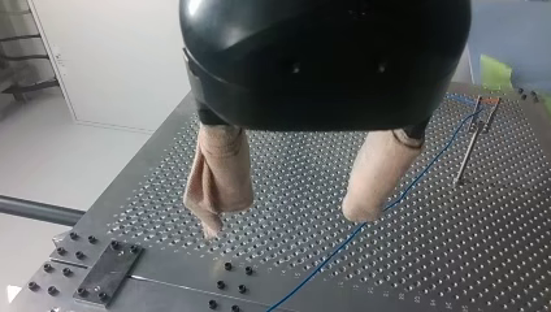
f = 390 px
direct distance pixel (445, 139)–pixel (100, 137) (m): 1.620
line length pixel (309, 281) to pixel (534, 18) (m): 1.113
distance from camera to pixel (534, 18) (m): 1.162
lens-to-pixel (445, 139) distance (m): 0.814
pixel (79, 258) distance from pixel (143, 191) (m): 0.152
